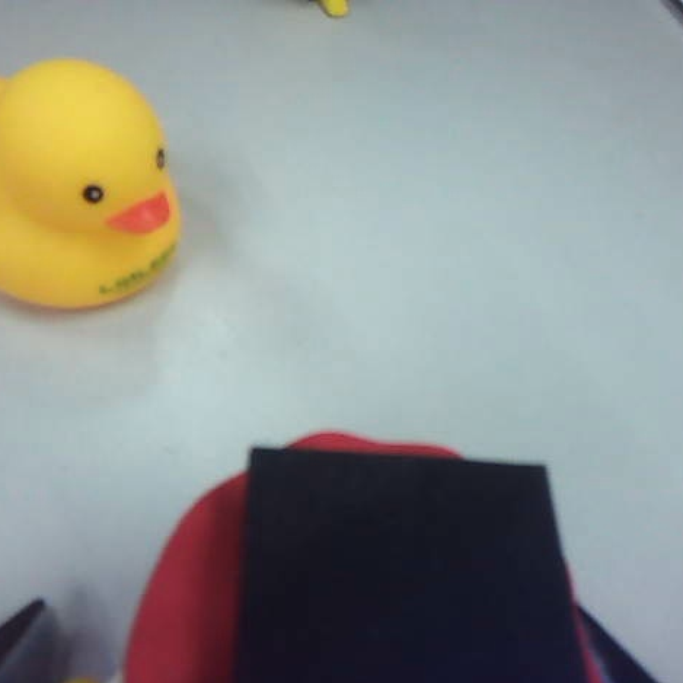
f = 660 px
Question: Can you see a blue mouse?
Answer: No.

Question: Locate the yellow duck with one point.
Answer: x=50, y=181

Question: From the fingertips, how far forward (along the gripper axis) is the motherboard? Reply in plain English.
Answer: I don't see any motherboard in this image.

